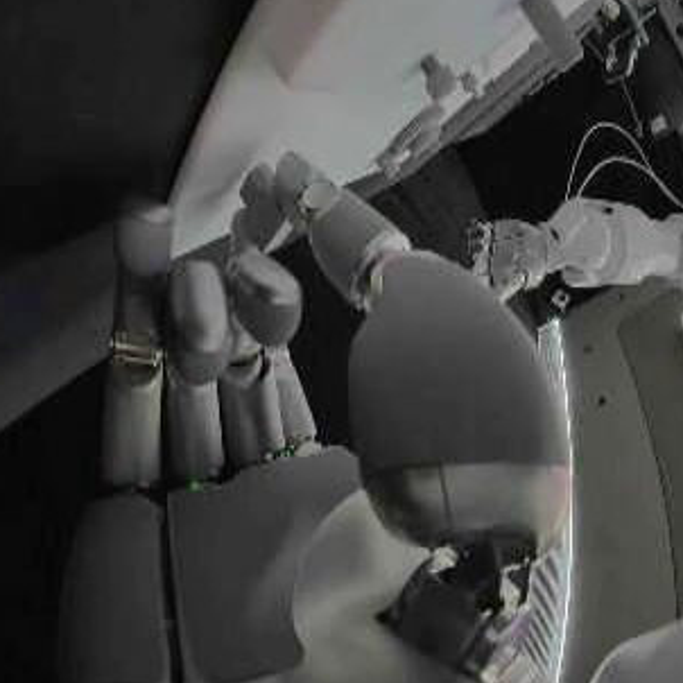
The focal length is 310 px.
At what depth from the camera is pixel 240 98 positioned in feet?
0.251

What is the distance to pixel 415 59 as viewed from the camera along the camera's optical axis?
0.097 m

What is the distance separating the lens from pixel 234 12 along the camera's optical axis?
0.055m

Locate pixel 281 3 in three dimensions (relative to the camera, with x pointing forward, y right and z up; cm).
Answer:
(5.2, -1.4, 6.3)

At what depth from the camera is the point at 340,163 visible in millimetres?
210

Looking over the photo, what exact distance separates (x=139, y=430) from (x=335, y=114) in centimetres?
13.3

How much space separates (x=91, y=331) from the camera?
0.492 ft

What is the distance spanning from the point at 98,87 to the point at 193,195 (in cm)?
6.3

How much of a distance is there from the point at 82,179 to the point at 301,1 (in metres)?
0.074

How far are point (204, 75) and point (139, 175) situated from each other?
0.037 metres

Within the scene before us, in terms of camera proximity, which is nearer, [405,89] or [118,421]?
[118,421]

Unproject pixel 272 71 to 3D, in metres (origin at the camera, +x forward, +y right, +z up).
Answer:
(0.075, -0.020, 0.065)

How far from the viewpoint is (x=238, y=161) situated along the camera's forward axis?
0.357 feet

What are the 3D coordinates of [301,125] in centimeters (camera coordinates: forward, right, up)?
(11.6, -1.7, 7.4)

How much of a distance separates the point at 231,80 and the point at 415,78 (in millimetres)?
89

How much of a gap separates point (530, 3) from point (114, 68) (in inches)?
6.82

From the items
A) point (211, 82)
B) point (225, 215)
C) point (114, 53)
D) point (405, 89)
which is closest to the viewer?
point (114, 53)

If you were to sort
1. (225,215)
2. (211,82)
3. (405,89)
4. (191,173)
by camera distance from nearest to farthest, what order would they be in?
(211,82)
(191,173)
(405,89)
(225,215)

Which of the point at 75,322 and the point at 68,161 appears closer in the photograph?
the point at 68,161

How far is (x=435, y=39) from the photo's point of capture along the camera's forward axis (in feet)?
0.296

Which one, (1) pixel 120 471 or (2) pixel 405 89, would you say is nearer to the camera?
(1) pixel 120 471

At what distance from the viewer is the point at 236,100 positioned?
0.250 feet

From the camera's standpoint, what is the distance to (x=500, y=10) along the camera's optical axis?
0.319 feet
